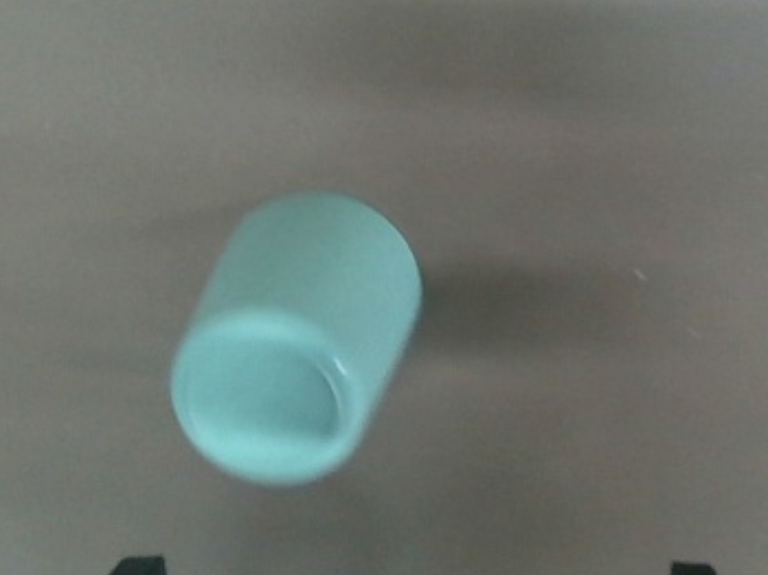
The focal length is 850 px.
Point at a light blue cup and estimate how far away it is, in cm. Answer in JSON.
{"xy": [299, 330], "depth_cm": 23.5}
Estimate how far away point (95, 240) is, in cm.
30.9
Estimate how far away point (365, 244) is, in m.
0.29
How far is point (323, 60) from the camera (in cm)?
28.4
